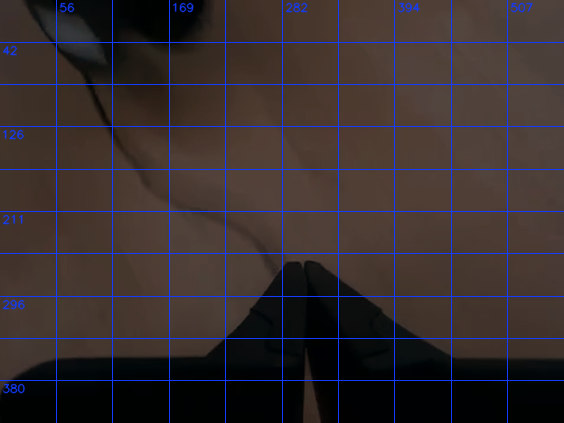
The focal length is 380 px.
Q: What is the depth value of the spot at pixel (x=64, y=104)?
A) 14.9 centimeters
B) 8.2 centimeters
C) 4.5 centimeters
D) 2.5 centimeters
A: A)
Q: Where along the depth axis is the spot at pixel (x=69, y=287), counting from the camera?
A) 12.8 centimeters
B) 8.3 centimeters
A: A)
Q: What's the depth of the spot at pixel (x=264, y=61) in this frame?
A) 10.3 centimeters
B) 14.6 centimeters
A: B)
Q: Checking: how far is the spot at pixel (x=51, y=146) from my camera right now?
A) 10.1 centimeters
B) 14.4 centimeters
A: B)
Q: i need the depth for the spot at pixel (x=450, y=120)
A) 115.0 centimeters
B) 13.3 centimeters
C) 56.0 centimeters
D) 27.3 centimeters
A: B)
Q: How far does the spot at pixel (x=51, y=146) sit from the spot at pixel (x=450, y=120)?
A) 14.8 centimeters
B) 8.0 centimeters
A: A)
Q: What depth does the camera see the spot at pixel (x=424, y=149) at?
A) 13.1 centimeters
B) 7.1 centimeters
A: A)
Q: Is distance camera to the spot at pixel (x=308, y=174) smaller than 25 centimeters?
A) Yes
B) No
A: A)
